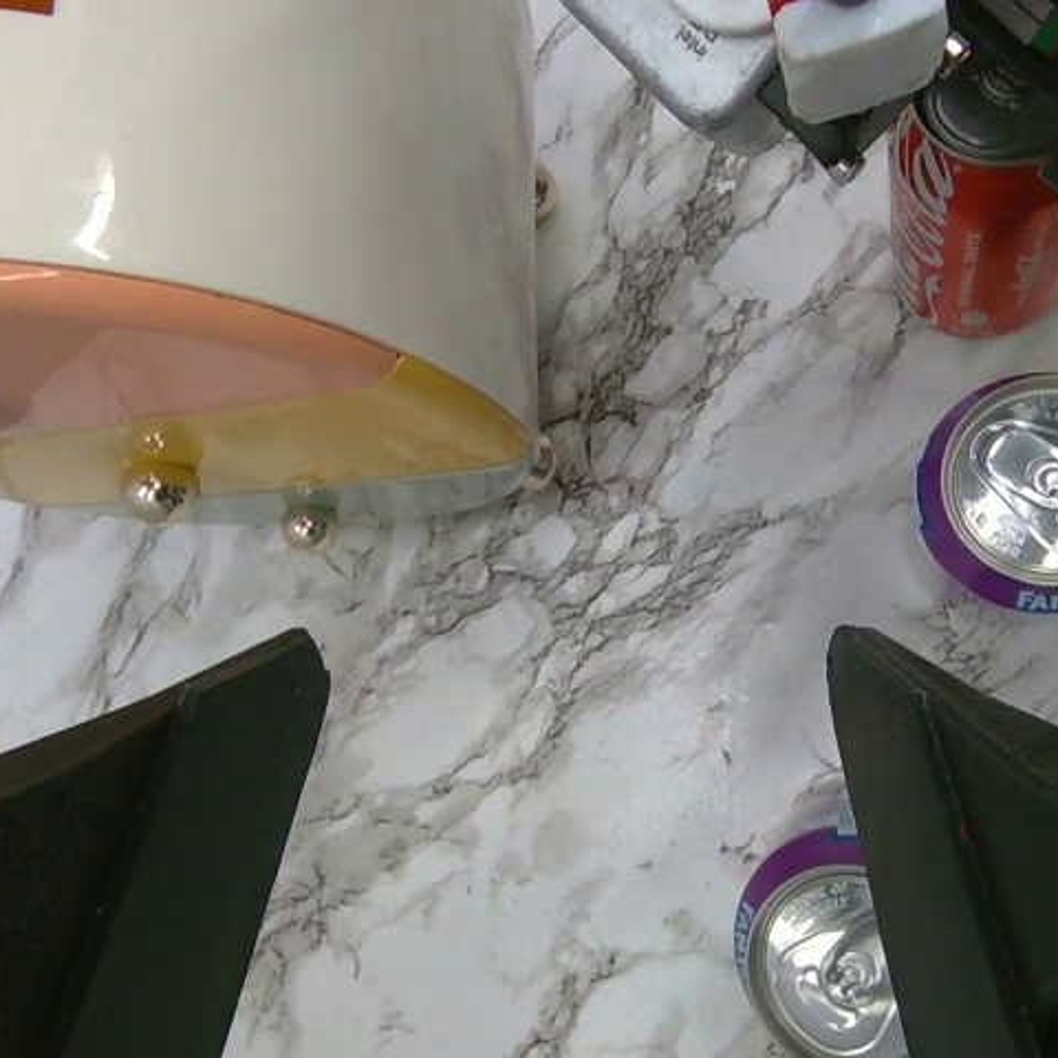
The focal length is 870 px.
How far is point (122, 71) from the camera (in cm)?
17.2
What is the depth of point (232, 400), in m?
0.218
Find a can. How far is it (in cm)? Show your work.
Location: (1045, 474)
Endpoints: (1049, 375), (1049, 611)
Apparent span = 611 - 375 = 236 px
True span: about 6.0 cm
Depth = focal length * true span / apparent span = 870 * 6.0 / 236 = 22.1 cm
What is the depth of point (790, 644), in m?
0.342
